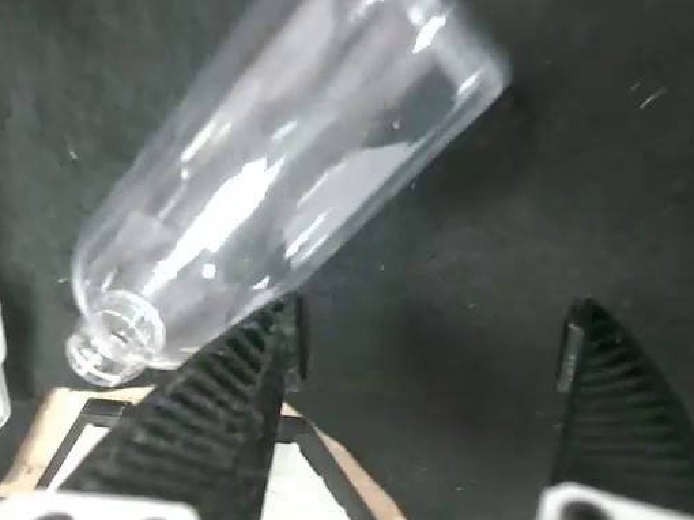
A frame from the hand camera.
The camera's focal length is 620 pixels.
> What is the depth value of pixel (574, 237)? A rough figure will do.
About 15 cm from the camera.
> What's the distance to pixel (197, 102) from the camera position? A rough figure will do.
14 cm.
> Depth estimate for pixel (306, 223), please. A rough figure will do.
Close to 15 cm.
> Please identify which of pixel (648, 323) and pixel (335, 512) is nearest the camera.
I'd say pixel (648, 323).
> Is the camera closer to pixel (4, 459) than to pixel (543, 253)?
No.
